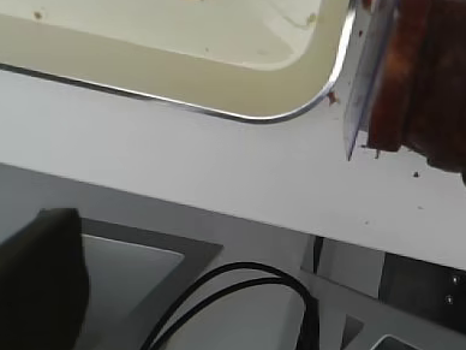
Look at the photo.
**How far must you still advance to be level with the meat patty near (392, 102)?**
about 4.8 cm

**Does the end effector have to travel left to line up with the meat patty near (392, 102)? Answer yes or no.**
no

